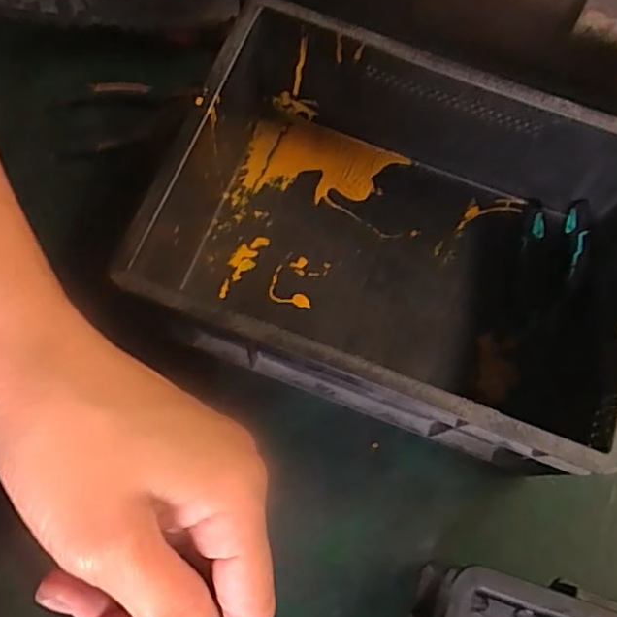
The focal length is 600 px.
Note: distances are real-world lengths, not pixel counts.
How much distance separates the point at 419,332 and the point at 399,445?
95 mm

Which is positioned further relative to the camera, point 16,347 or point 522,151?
point 522,151

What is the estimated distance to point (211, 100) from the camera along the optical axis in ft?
1.372

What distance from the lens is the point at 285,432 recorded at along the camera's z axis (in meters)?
0.471

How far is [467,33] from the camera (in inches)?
27.11

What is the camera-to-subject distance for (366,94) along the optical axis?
492 millimetres

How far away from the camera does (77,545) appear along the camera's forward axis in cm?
14.8

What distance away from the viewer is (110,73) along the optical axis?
563 mm

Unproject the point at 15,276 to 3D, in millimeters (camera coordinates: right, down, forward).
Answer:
(-83, -9, 170)

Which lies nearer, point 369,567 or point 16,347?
point 16,347

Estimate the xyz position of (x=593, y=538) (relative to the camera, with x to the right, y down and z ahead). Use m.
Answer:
(0.217, 0.176, 0.454)

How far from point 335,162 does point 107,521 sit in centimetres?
43.7

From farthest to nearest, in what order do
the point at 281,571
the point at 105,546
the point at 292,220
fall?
the point at 292,220
the point at 281,571
the point at 105,546

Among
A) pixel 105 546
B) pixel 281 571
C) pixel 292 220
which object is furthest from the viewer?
pixel 292 220

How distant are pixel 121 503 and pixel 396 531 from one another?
34.7cm

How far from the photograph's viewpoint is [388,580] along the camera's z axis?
44.7cm

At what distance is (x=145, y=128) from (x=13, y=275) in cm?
42.0

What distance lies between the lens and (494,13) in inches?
26.07

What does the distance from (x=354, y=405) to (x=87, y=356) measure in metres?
0.322

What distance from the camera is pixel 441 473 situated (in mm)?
466

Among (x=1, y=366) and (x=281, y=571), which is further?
(x=281, y=571)

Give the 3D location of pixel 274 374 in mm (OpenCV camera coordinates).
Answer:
(-27, 52, 470)

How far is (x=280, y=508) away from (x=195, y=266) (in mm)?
207
